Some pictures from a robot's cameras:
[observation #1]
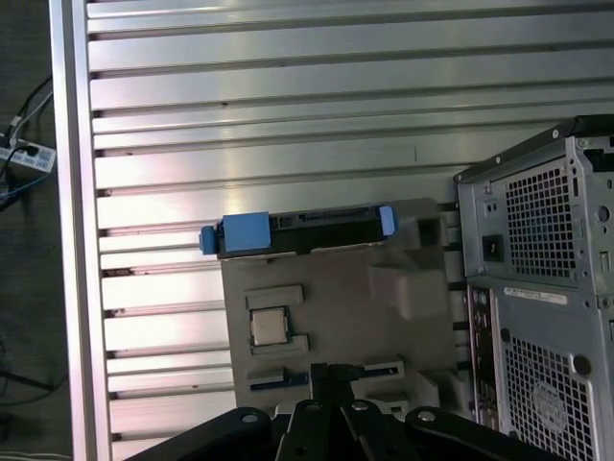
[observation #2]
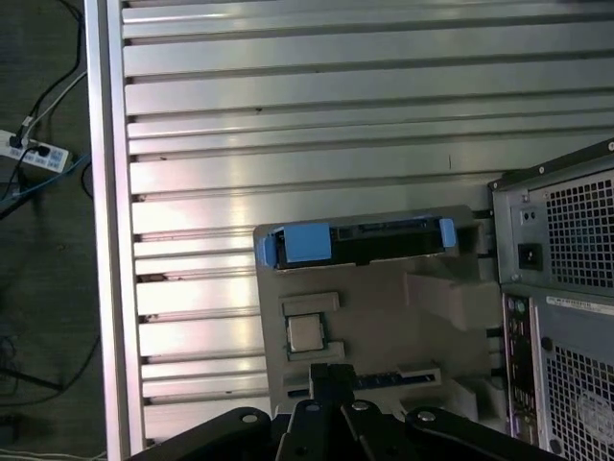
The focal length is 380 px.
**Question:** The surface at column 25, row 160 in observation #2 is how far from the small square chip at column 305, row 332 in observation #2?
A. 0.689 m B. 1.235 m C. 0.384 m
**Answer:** B.

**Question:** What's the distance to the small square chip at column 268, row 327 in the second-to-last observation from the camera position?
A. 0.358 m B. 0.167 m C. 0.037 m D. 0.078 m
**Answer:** A.

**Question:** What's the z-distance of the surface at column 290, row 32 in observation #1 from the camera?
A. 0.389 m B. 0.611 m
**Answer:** A.

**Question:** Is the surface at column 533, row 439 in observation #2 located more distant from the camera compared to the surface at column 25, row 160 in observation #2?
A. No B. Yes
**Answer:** A.

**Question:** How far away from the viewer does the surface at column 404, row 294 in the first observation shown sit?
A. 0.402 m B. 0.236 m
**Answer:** B.

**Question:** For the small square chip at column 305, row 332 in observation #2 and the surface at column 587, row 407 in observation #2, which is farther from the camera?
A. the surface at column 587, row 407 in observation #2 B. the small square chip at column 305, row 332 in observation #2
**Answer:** B.

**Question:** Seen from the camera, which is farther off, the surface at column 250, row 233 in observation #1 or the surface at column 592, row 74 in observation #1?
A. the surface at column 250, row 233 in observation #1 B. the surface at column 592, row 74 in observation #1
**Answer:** B.

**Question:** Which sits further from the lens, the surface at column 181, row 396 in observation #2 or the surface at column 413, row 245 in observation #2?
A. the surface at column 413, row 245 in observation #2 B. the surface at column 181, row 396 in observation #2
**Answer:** B.

